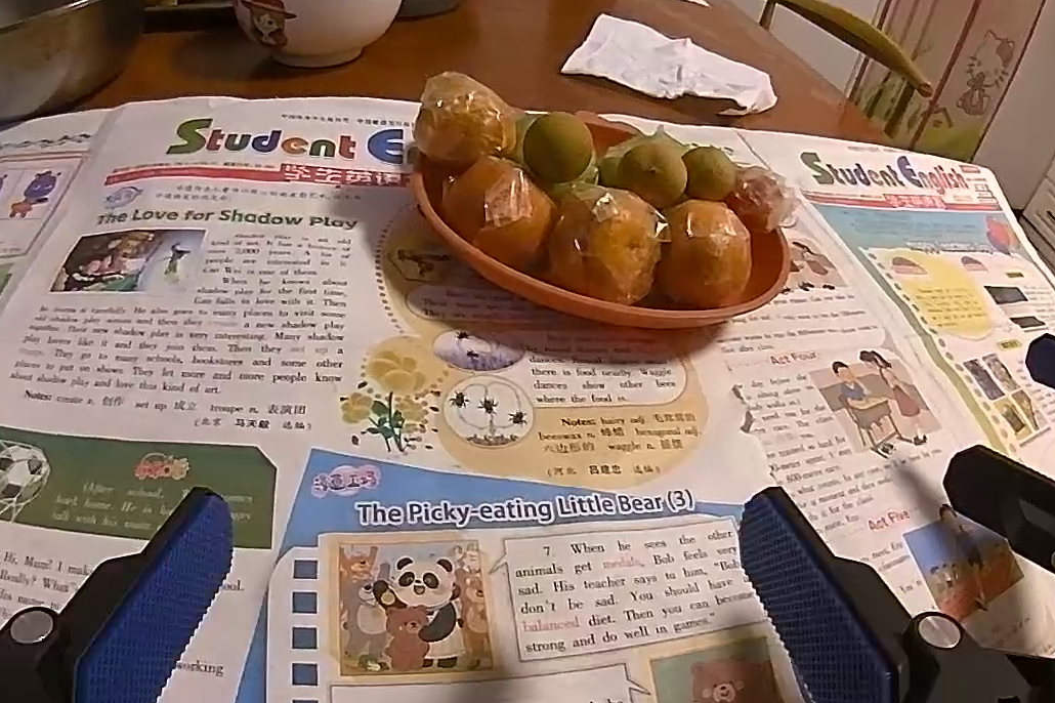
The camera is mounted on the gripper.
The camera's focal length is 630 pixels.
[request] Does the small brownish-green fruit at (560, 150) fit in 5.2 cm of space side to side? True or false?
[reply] True
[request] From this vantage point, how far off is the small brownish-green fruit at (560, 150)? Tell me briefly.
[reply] Looks like 21.9 cm.
